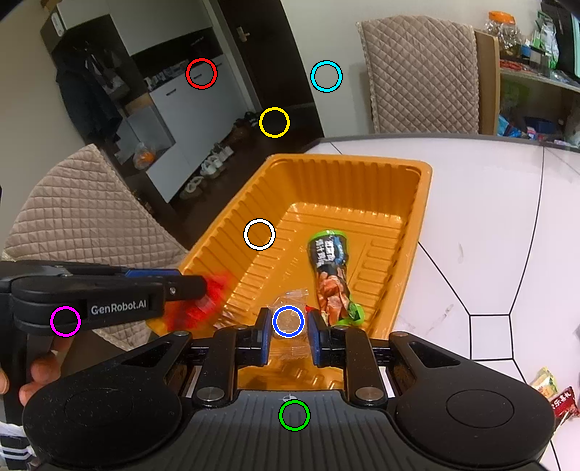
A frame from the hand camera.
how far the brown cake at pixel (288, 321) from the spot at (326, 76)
approximately 129.7 cm
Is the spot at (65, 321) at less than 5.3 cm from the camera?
no
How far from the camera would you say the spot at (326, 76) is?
approximately 108.8 cm
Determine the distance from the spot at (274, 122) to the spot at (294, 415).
approximately 291.4 cm
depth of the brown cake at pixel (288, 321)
approximately 13.6 cm
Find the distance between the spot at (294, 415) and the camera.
approximately 5.1 cm
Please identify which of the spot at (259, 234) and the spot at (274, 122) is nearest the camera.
the spot at (259, 234)
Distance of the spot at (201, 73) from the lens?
approximately 205.0 cm
